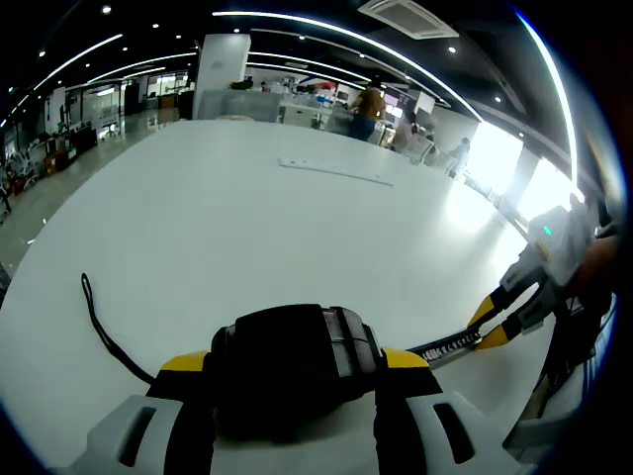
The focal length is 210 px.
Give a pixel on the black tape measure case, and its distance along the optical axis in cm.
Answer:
(292, 381), 6.3 cm

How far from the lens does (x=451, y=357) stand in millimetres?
161

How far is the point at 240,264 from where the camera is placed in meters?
0.199

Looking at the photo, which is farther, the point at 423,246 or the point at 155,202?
the point at 423,246

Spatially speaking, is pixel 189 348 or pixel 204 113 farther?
pixel 204 113

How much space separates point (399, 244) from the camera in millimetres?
291

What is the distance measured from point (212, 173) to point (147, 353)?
1.026ft

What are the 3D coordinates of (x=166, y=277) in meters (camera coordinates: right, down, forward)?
(-0.129, 0.025, 0.164)

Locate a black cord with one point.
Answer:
[119,354]

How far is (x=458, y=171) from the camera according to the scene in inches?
133.24

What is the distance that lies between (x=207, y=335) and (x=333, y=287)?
12.5 cm

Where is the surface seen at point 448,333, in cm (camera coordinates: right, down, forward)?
(16.4, 9.5, 18.5)

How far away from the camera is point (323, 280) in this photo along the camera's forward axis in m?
0.209

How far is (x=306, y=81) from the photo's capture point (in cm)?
450.1

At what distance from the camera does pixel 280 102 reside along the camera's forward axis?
37.87 inches

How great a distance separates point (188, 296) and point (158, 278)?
1.52 inches

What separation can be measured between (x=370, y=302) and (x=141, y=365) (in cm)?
21.2

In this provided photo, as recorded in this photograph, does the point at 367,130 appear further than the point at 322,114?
No

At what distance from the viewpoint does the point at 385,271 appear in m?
0.240
